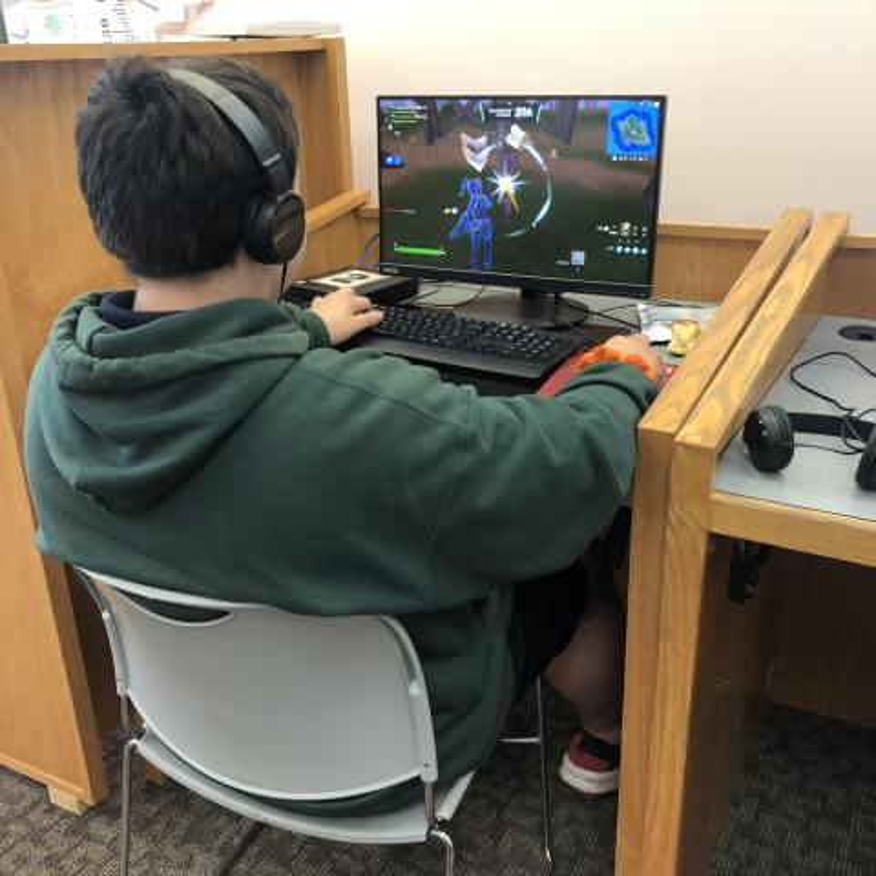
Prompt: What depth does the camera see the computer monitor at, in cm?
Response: 238

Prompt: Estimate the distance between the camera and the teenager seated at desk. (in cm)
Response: 153

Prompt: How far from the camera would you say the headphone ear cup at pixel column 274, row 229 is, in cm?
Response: 162

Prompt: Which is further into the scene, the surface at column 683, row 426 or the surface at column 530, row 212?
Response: surface at column 530, row 212

